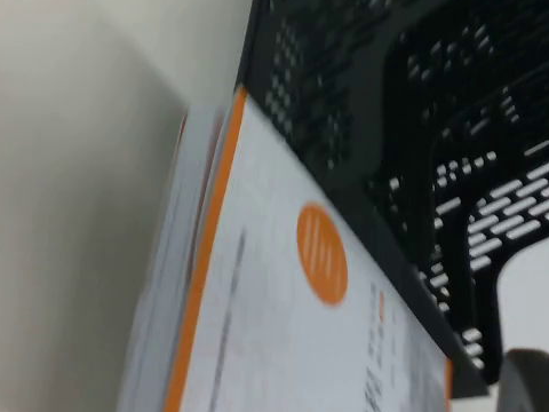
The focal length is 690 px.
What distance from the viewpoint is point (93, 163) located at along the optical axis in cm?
29.9

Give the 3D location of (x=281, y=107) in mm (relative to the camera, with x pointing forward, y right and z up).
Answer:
(402, 4, 57)

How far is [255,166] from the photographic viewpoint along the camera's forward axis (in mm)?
287

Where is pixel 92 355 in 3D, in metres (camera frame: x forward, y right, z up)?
(0.268, -0.071, -0.058)

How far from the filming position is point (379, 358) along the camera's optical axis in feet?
1.146

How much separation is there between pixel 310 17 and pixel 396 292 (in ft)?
0.607

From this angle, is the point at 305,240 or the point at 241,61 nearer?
the point at 305,240

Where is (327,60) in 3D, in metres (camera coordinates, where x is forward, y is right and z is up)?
(0.410, 0.031, 0.086)

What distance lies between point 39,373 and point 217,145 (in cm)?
10.7

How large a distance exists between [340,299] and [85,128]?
140 mm

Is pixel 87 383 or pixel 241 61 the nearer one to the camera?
pixel 87 383

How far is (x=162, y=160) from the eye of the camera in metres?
0.346

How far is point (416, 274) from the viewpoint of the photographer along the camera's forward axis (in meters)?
0.389

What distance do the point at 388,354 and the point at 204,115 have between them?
0.161 meters

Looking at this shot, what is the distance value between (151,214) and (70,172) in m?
0.050

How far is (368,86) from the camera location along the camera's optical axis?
1.239 feet

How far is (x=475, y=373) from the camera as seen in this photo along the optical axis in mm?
459

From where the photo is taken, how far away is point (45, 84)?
0.949 feet

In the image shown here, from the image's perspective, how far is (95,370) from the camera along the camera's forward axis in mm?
268

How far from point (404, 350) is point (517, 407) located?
0.289 m
